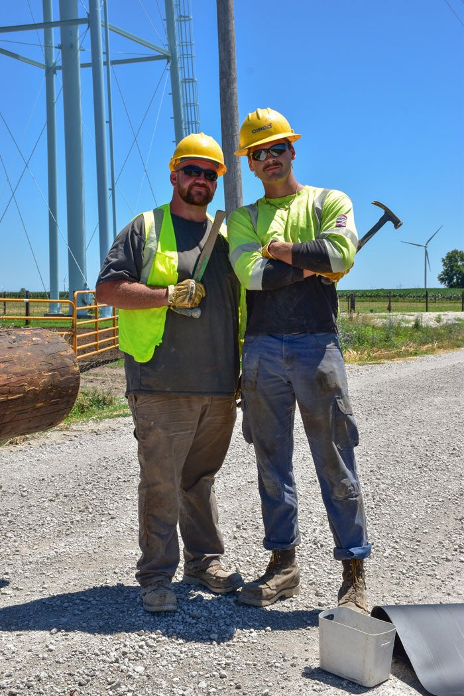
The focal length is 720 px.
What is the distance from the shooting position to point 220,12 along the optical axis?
6781mm

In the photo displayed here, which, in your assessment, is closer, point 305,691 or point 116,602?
point 305,691

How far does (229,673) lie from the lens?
123 inches

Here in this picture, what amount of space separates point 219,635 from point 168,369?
1.31 meters

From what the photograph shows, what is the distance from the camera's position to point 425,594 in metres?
4.01

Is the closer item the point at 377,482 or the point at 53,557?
the point at 53,557

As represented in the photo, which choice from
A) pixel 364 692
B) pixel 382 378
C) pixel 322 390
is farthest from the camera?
pixel 382 378

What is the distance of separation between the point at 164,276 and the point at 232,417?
0.89m

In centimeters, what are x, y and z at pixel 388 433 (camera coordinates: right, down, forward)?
(165, 91, 757)

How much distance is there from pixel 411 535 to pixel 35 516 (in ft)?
8.78

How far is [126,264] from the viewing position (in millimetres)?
3629

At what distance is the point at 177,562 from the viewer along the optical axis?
377 centimetres

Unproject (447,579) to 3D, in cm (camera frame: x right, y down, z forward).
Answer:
(127, 136, 421)

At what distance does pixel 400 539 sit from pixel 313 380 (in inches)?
72.7

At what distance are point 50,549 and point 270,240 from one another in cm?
252

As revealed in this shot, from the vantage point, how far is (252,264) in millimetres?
3504

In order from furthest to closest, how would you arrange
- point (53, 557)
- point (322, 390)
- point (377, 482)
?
point (377, 482) > point (53, 557) > point (322, 390)

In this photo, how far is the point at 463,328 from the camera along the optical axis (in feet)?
65.7

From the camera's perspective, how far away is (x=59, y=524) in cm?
507

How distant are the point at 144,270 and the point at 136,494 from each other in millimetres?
2455

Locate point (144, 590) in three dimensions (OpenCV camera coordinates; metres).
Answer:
(-0.45, 1.26, 3.72)

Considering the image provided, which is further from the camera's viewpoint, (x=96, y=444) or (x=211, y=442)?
(x=96, y=444)

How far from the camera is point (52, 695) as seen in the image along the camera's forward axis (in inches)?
116
